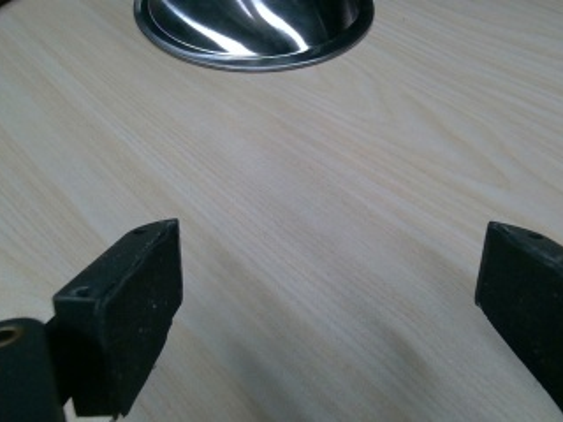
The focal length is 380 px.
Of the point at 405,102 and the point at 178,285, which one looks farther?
the point at 405,102

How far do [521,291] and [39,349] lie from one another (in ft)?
0.281

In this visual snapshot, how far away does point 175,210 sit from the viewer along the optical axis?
15.0 cm

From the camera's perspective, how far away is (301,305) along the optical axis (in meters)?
0.129

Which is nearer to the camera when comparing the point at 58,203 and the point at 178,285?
the point at 178,285

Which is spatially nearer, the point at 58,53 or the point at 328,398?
the point at 328,398

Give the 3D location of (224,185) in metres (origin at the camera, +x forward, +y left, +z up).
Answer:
(0.157, 0.023, 0.010)

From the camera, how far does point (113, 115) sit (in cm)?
18.0

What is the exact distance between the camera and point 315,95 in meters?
0.190

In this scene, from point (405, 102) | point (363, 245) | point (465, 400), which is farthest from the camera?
point (405, 102)

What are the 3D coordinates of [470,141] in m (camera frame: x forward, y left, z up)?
(0.174, -0.088, 0.032)

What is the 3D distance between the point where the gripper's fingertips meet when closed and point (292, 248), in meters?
0.031

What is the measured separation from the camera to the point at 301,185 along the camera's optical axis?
6.21 inches

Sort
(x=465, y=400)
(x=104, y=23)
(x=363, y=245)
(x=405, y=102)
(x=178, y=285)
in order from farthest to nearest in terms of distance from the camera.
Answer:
1. (x=104, y=23)
2. (x=405, y=102)
3. (x=363, y=245)
4. (x=465, y=400)
5. (x=178, y=285)

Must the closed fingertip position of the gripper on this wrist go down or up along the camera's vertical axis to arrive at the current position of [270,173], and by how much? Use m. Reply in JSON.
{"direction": "up", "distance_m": 0.022}

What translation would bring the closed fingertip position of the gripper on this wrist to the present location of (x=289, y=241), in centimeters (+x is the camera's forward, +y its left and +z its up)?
(3.1, 0.9, -0.5)

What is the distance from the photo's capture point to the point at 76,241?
14.2 cm

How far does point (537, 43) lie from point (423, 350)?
208 mm

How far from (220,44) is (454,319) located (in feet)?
0.579

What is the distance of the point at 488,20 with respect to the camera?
23.6 centimetres

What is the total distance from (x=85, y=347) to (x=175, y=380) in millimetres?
61

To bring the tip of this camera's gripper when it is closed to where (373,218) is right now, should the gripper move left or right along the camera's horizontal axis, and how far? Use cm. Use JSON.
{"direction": "right", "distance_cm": 2.4}

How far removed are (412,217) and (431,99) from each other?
7.6 cm

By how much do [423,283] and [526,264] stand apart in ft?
0.202

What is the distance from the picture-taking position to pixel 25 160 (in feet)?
0.536

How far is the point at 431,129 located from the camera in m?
0.179

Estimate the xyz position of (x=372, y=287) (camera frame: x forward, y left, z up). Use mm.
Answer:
(133, -32, -27)
